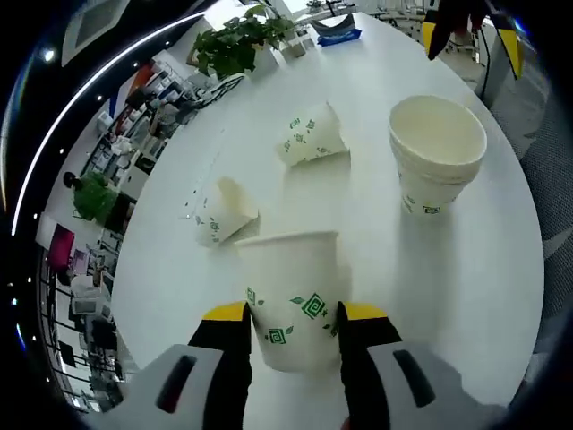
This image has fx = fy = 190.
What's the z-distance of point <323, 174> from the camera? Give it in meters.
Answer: 0.243 m
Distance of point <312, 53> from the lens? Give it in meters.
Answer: 0.507 m
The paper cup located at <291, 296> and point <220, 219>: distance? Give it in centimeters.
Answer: 17.3 cm
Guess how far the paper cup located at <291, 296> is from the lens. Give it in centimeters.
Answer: 8.9 cm
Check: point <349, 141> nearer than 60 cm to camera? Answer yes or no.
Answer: yes
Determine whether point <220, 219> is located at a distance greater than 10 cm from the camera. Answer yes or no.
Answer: yes
